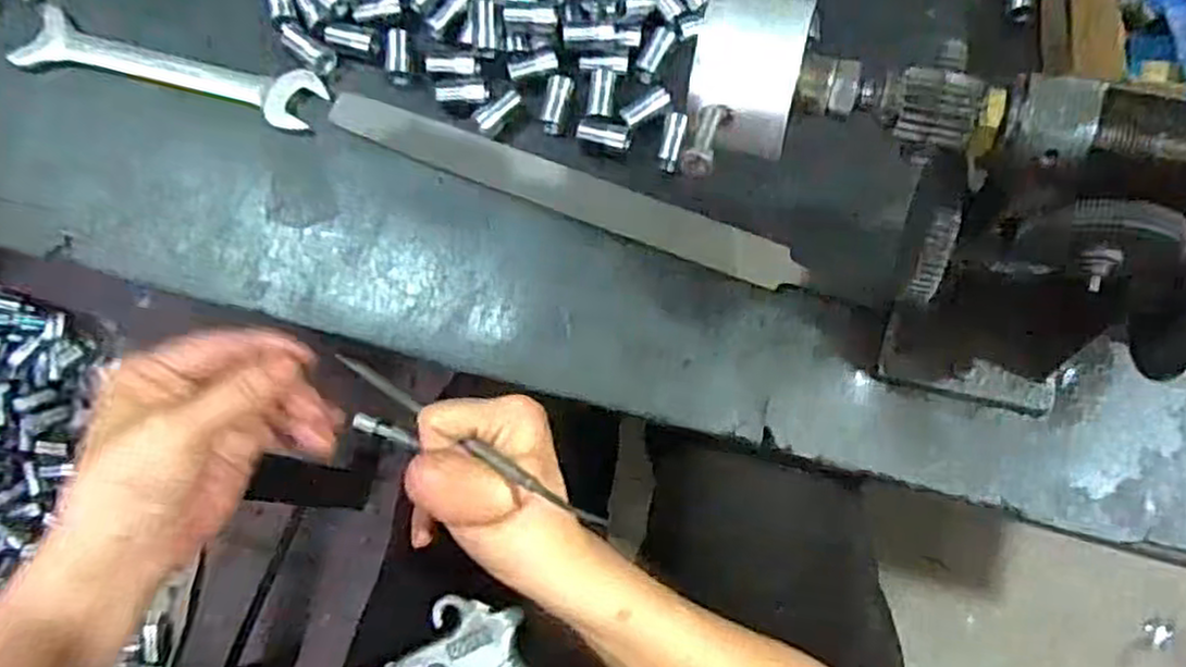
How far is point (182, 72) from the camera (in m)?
0.41
